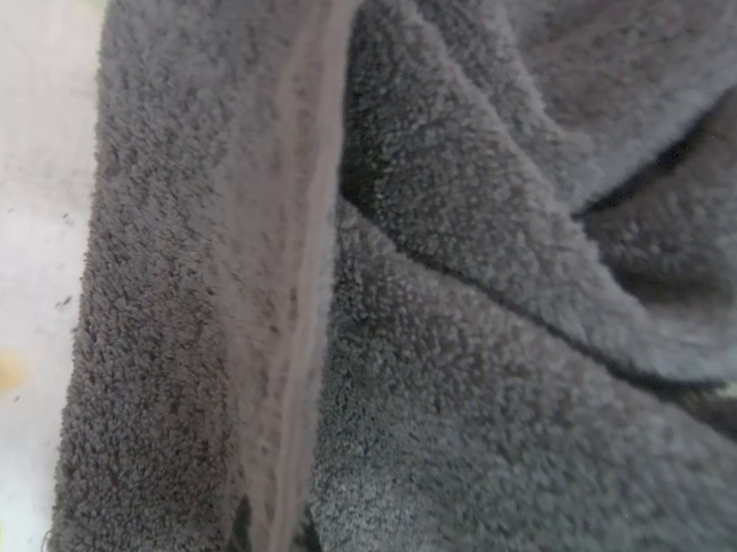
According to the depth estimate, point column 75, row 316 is 120 mm from the camera.
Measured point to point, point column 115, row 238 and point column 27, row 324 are 42 mm apart.
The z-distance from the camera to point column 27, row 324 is 115 mm.
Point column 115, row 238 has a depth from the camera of 115 mm.
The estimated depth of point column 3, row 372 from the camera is 111 mm.
